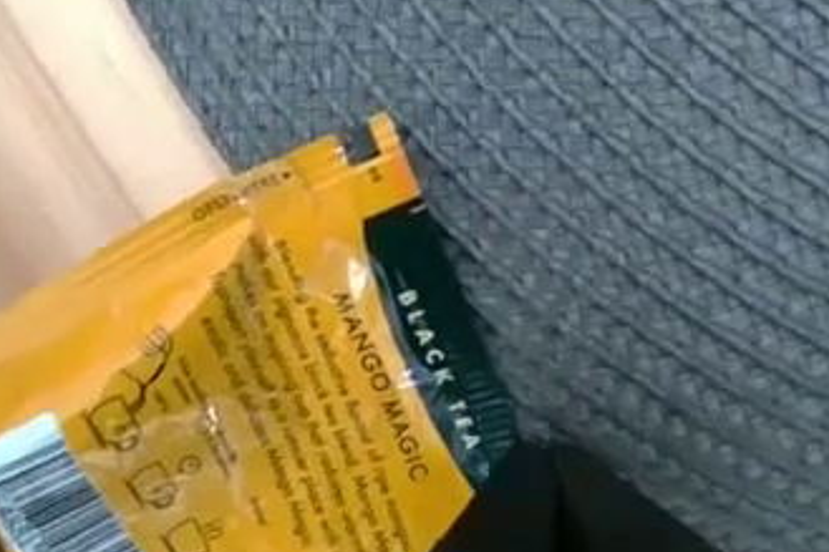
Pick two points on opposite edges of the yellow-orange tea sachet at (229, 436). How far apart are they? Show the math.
Real size ≈ 6.5 cm
Edge pixels: (5, 549), (469, 317)
Size in the image = √((469 − 5)² + (549 − 317)²) = 519 px
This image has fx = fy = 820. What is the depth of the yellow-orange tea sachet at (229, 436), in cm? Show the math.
Distance = focal length × real size ÷ size in the image = 820 × 6.5 ÷ 519 = 10.3 cm
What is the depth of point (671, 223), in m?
0.097
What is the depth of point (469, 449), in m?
0.104
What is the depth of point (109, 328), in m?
0.101
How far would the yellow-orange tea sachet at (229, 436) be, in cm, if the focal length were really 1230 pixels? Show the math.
Distance = focal length × real size ÷ size in the image = 1230 × 6.5 ÷ 519 = 15.4 cm
